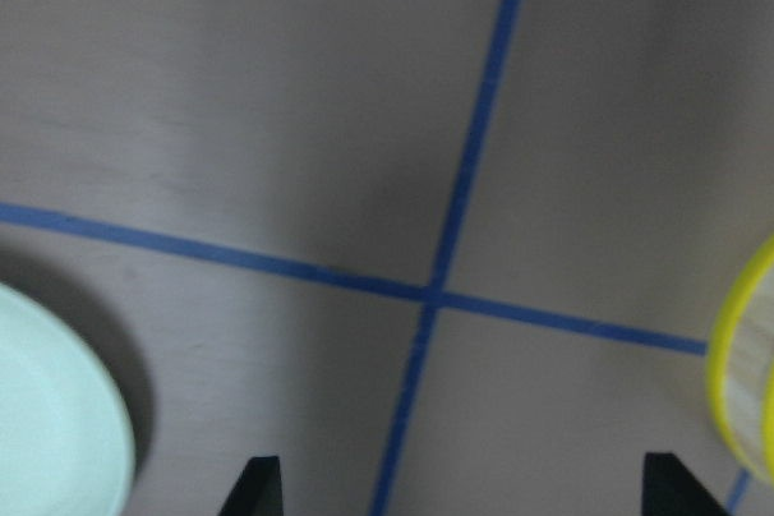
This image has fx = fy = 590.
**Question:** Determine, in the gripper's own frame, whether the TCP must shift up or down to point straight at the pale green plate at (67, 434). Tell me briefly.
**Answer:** Move the gripper down.

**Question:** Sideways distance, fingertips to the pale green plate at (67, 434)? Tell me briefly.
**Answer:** Close to 8.6 inches to the left.

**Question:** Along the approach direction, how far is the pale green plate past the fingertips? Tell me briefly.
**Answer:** Around 7.4 inches to go.

